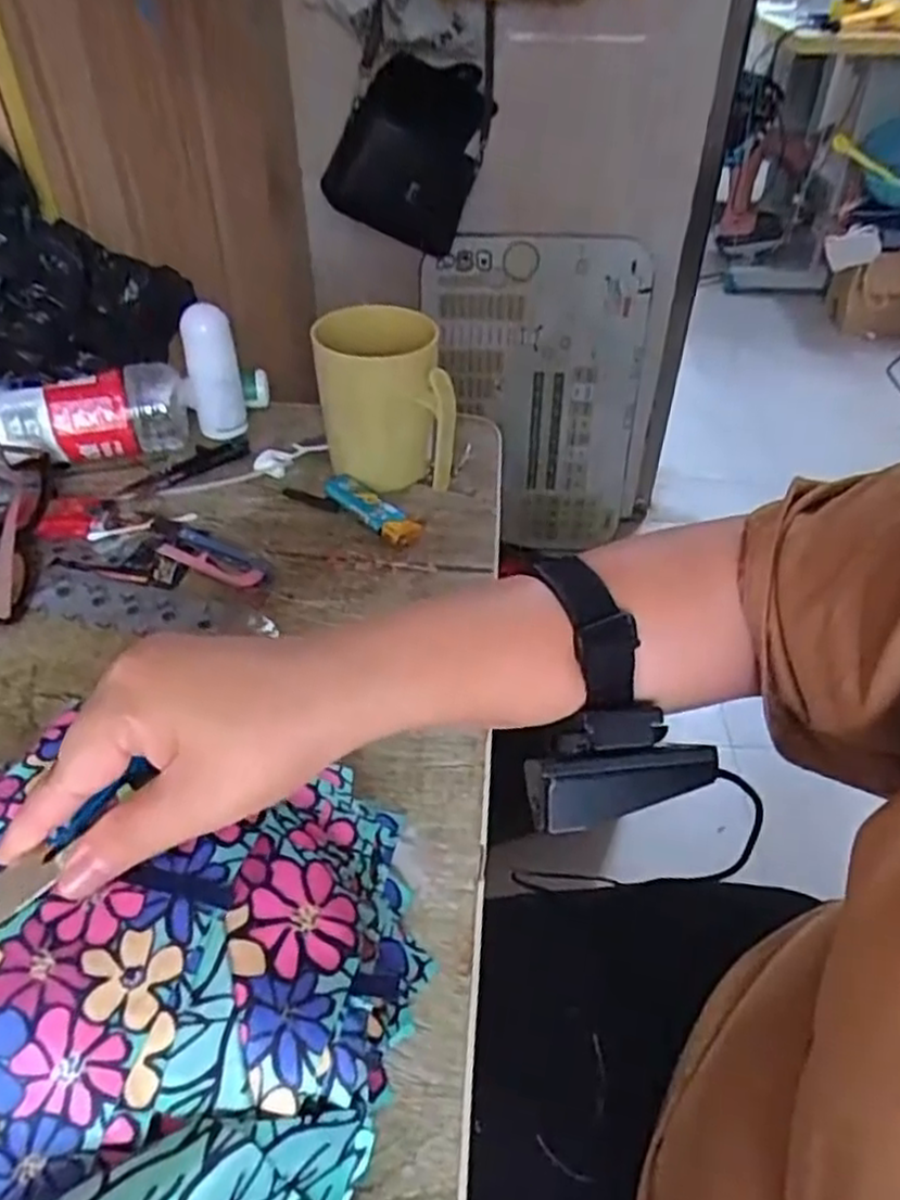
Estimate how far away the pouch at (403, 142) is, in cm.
112.6
